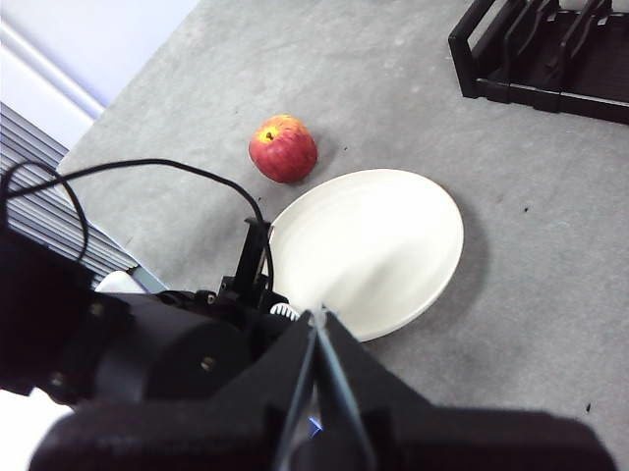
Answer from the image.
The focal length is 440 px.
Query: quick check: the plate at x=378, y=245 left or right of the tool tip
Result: right
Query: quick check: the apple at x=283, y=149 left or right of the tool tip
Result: left
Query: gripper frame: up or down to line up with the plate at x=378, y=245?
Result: down
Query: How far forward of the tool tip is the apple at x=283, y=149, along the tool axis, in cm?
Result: 37.0 centimetres
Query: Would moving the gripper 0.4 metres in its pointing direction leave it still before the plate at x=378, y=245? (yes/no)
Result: no
